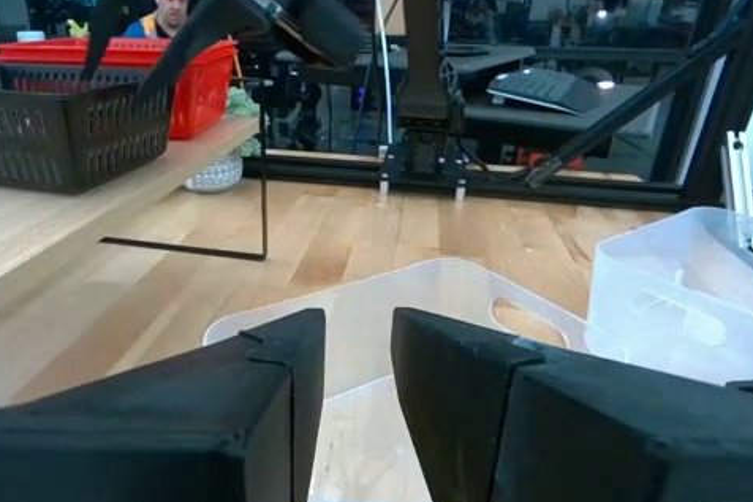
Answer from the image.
gripper has to go left to reach the black basket seen at (8, 124)? Answer: yes
gripper has to go left to reach the red basket seen at (201, 87)? Answer: yes
How far must the jaws travel forward to reach the level of the black basket seen at (8, 124)? No need to be exact. Answer: 157 mm
i need the depth for the red basket seen at (201, 87)
No need to be exact. Answer: 384 mm
Per the end effector's camera, does it need to go up or down to point at the black basket seen at (8, 124)? Answer: up
